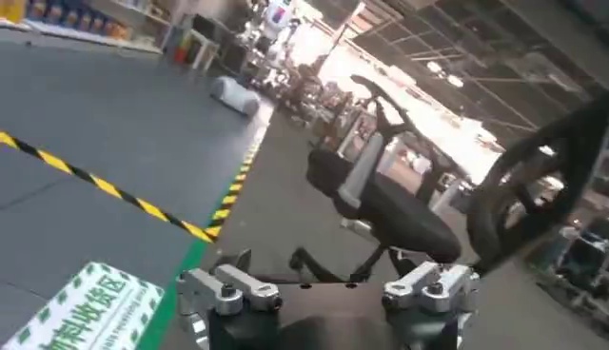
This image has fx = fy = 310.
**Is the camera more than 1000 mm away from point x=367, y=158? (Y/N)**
N.

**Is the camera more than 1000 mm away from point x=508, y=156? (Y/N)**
N.

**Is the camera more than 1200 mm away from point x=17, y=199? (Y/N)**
N.

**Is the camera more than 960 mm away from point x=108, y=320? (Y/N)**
N.

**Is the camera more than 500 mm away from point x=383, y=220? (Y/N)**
Y.

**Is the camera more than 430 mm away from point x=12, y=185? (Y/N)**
Y.

